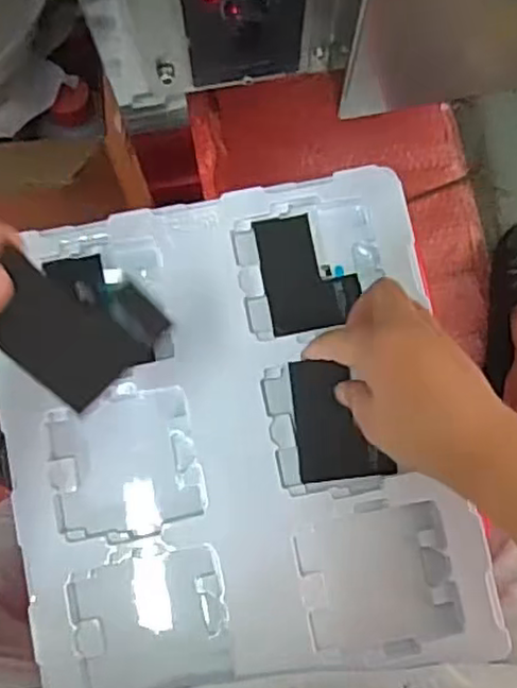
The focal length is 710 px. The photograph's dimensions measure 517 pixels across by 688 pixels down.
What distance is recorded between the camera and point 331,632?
1.407 feet

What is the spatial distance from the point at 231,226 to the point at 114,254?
0.079 metres

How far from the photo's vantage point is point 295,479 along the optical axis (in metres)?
0.445

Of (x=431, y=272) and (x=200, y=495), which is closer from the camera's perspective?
(x=200, y=495)

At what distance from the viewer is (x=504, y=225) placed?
3.295 feet

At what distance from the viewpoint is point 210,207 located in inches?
18.38

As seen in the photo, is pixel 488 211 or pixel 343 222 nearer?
pixel 343 222

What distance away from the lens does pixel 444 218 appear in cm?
99.8

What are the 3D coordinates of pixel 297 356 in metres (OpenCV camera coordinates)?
(0.025, 0.008, 0.452)

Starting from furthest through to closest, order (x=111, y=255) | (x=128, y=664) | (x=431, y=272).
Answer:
(x=431, y=272) > (x=111, y=255) > (x=128, y=664)

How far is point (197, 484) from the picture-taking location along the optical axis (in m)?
0.444

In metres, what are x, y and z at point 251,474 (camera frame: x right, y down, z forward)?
(-0.005, 0.081, 0.439)

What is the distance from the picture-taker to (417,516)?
0.438 m

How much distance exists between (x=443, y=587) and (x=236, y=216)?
0.268 m

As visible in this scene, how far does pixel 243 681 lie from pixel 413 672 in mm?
97

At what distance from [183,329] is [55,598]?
0.182m

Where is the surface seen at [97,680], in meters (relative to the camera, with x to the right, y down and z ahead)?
(-0.097, 0.202, 0.418)

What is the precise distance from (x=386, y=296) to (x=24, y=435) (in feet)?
0.777

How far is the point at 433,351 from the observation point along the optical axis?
14.16 inches

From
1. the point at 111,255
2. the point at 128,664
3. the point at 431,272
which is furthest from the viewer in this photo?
the point at 431,272

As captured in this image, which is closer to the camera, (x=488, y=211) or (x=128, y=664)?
(x=128, y=664)

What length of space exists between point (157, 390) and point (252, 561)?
0.122 m

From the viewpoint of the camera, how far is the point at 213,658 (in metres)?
0.421
